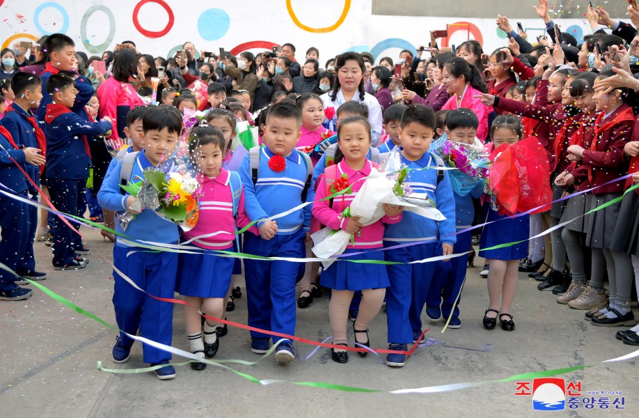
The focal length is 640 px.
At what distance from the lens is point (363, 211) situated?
3.56 meters

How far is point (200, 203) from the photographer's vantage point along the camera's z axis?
3.75 meters

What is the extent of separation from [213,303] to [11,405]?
1.17 meters

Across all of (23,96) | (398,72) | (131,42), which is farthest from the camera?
(131,42)

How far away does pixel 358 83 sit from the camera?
5.50 meters

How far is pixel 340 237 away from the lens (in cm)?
374

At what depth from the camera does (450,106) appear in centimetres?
593

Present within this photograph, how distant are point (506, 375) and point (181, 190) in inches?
84.1

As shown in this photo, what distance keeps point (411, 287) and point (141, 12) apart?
10.0m

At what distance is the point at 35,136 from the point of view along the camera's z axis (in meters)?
5.48

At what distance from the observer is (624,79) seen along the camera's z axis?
12.8 ft

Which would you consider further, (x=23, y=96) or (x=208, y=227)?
(x=23, y=96)

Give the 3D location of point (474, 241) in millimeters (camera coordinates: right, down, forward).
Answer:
(1773, 370, 7285)

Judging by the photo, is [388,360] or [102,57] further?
[102,57]

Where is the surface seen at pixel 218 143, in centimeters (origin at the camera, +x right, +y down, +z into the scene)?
(-60, -39, 377)

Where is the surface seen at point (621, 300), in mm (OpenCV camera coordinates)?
(2174, 659, 4586)

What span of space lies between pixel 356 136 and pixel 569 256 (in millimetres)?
2382

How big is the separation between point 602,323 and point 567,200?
1096mm

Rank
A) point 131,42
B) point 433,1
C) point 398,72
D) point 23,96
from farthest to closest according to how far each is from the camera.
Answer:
point 433,1, point 131,42, point 398,72, point 23,96

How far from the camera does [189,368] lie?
12.3 feet

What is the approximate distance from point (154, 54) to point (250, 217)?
9.60 m

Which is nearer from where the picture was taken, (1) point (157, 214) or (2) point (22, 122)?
(1) point (157, 214)

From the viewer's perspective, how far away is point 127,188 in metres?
3.50
